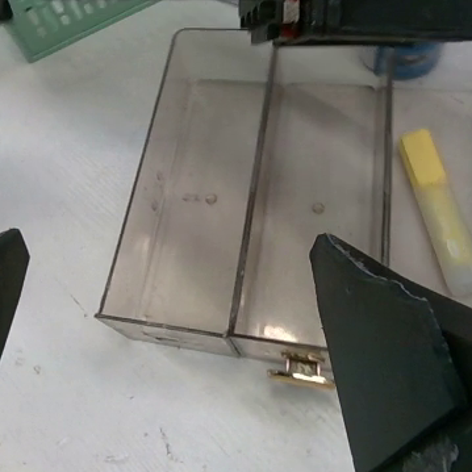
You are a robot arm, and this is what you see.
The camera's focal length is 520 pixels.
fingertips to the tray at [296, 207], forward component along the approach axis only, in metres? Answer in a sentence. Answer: Along the gripper's pointing direction, the tray at [296, 207] lies ahead of the fingertips by 0.145 m.
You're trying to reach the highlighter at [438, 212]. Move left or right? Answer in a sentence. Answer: The highlighter at [438, 212] is positioned to the gripper's right.
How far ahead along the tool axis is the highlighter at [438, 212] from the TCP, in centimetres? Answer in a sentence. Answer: The approach-axis offset between the TCP and the highlighter at [438, 212] is 12.6 cm.
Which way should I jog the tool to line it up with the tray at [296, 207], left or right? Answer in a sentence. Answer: For alignment with the tray at [296, 207], the direction of travel is right.
